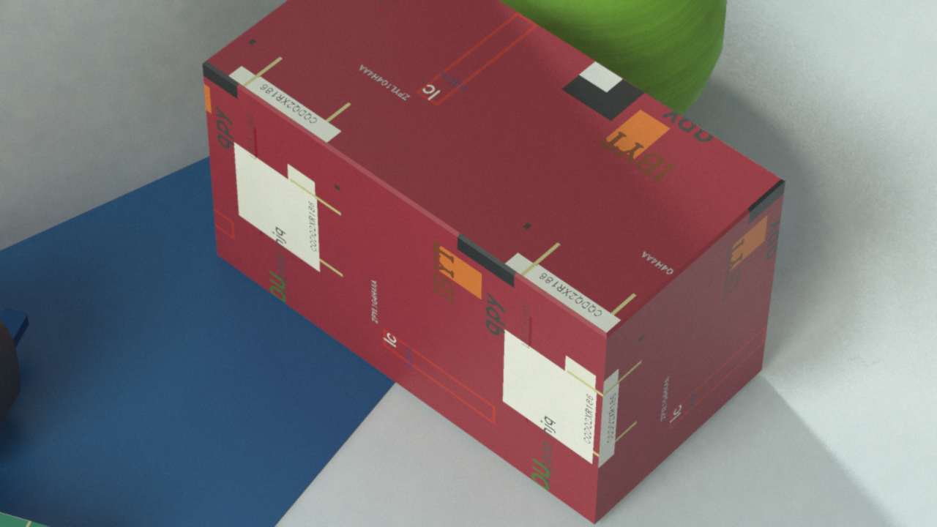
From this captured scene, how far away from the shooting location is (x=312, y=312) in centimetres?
79.9

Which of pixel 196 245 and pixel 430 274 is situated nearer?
pixel 430 274

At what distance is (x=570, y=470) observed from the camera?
755mm

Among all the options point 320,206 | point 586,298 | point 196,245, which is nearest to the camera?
point 586,298

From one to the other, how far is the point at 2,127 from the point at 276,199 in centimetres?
7.2

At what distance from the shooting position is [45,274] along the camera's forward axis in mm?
814

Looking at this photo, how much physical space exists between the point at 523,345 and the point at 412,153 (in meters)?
0.053

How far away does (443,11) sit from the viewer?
0.776 m

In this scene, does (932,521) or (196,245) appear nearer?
(932,521)

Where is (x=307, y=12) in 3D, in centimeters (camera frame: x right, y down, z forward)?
(-4.0, -6.2, 77.5)

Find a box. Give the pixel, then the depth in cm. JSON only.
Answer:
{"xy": [495, 228], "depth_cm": 72.9}

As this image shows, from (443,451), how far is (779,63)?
16.3 cm

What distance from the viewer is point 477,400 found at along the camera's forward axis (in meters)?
0.767

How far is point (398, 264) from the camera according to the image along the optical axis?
75.5cm

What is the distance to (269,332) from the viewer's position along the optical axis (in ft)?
2.631

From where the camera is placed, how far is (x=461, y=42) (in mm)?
769

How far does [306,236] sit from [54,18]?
8.2 centimetres

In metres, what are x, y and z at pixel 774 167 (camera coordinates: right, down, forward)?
(0.082, -0.026, 0.842)
